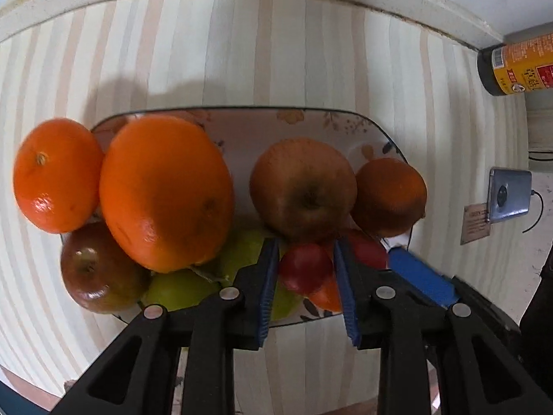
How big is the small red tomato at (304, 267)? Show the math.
True size ≈ 2.7 cm
Edge pixels: (286, 287), (323, 248)
Size in the image = √((323 - 286)² + (287 - 248)²) = 54 px
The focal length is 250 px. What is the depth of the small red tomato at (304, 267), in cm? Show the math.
Depth = focal length × true size / size in the image = 250 × 2.7 / 54 = 12.5 cm
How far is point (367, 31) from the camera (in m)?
0.201
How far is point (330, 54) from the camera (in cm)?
19.3
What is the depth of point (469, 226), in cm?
26.3
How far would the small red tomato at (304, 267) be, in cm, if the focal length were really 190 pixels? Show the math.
Depth = focal length × true size / size in the image = 190 × 2.7 / 54 = 9.5 cm
